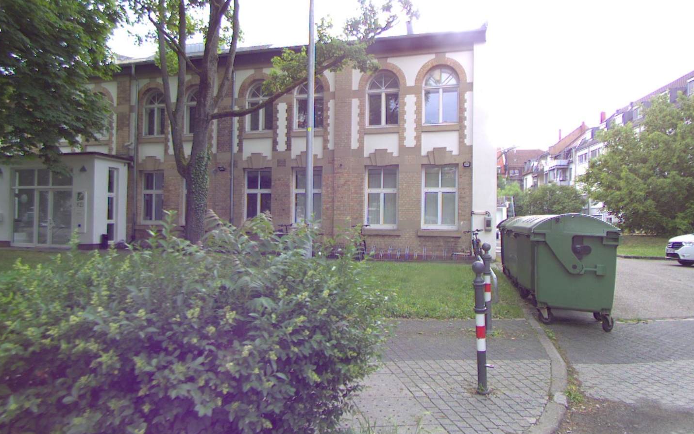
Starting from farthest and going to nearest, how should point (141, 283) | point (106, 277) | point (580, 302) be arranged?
1. point (106, 277)
2. point (141, 283)
3. point (580, 302)

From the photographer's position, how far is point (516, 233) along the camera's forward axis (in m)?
8.85

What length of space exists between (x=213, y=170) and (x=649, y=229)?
82.1 feet

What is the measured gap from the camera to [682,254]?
56.2 ft

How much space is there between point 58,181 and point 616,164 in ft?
99.8

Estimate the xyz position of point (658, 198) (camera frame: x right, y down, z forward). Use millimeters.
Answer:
(17390, -1036, 28262)

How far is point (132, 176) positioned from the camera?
20.2 m

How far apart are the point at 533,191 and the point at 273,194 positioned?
212 ft

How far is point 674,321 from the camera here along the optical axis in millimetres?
6874

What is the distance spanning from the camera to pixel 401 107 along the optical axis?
17.7 meters

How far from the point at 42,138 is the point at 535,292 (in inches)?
501

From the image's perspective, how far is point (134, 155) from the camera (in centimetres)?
2014

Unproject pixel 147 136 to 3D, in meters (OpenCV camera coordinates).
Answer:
(-8.60, -3.34, 20.00)

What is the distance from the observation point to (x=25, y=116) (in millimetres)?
12282

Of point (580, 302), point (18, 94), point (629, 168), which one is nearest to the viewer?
point (580, 302)

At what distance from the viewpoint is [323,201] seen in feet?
60.1

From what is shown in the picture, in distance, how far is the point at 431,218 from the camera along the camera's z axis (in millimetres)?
18172

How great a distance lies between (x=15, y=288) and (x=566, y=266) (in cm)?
841

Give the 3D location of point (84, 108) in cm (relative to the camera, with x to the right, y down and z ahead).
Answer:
(-800, -317, 1392)

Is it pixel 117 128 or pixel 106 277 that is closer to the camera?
pixel 106 277

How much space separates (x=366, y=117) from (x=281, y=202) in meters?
6.37

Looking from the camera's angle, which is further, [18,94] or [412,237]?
[412,237]

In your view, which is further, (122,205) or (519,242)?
(122,205)
